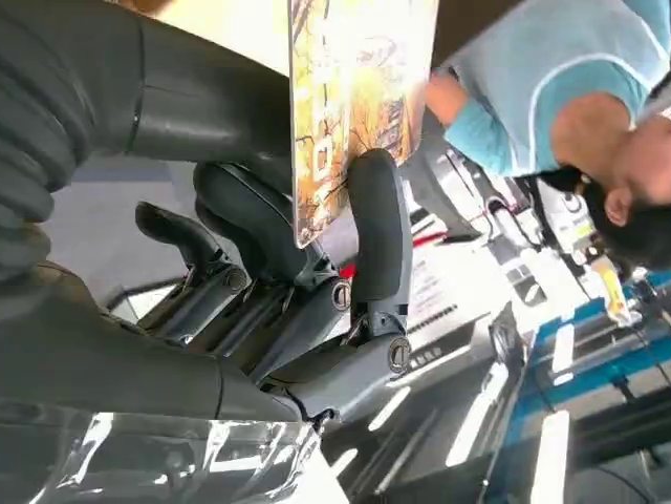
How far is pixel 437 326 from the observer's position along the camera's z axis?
26.106ft

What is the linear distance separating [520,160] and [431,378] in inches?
302.61

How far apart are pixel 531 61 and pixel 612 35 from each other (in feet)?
0.421

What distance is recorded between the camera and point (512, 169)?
33.53 inches

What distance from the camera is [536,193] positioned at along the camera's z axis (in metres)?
2.005

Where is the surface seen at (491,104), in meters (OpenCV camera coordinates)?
(0.288, -0.272, 0.821)

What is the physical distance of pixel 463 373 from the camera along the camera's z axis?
776.5 centimetres

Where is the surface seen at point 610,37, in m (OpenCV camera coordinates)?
(0.448, -0.350, 0.707)

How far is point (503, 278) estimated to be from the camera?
7.501 metres

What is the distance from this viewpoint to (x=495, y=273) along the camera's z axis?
24.730 feet

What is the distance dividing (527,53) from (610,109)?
169 millimetres

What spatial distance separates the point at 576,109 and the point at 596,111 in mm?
32

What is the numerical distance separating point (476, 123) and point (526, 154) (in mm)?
111

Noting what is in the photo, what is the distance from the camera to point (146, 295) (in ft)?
11.634

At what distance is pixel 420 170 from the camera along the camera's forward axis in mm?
3517

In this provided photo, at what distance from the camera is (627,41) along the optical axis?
27.65 inches

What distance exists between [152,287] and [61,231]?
1.507 meters

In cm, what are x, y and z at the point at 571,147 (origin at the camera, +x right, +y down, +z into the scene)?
(41.8, -18.5, 77.5)
